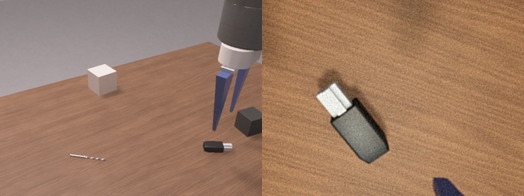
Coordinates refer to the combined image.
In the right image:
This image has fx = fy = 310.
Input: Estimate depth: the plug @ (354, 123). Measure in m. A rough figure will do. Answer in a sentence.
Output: From the viewpoint of this photo, the plug @ (354, 123) is 0.16 metres away.
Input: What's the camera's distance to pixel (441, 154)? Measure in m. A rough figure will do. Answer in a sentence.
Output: Measured from the camera, pixel (441, 154) is 0.19 metres away.
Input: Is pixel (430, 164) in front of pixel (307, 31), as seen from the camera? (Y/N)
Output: N
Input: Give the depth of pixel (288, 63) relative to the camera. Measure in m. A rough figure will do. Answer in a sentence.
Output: The distance between the lens and pixel (288, 63) is 0.16 metres.
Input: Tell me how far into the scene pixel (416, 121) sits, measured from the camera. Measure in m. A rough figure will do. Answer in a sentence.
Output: Pixel (416, 121) sits 0.18 metres from the camera.
